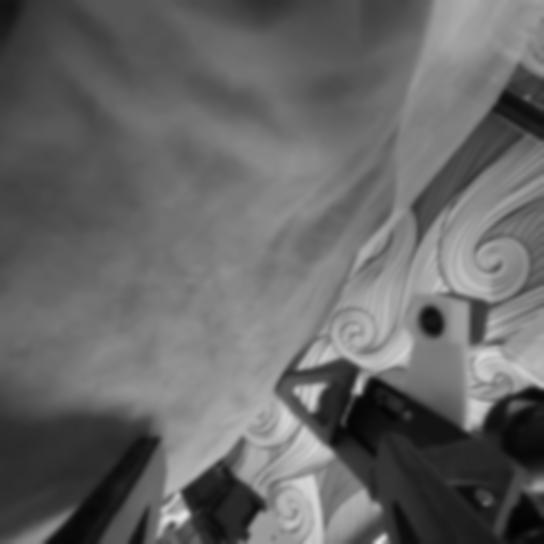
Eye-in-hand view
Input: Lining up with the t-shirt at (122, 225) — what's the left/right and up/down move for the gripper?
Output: left: 2.6 cm and up: 7.1 cm
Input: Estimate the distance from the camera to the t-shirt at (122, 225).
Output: 5.4 cm
